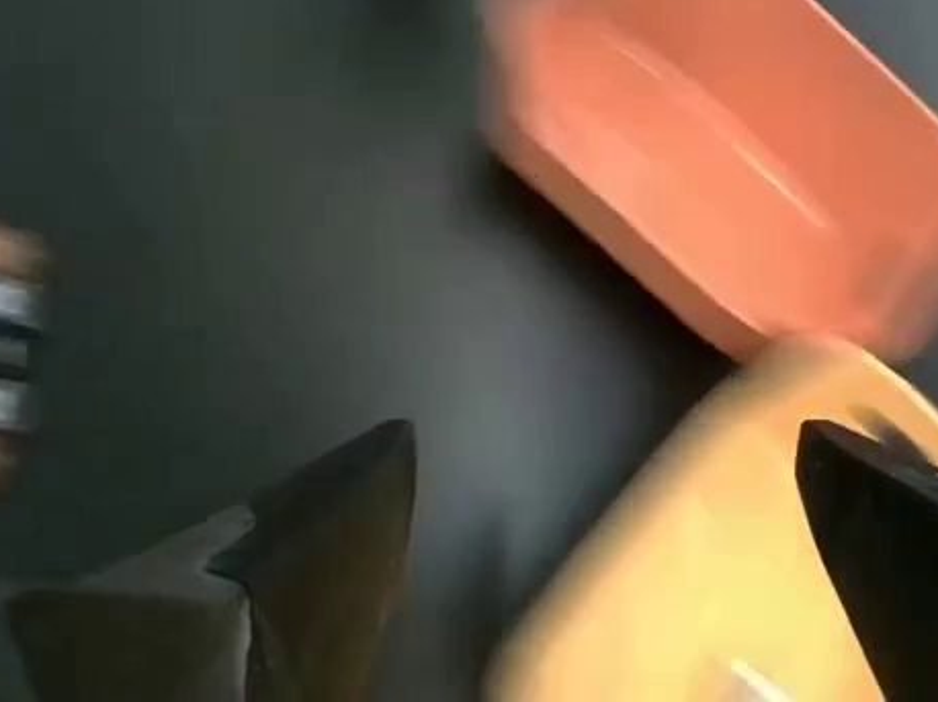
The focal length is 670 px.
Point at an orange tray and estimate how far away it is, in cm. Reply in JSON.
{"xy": [705, 121], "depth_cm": 27.8}
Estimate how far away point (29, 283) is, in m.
0.195
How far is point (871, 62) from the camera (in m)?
0.239
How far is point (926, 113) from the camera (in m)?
0.237
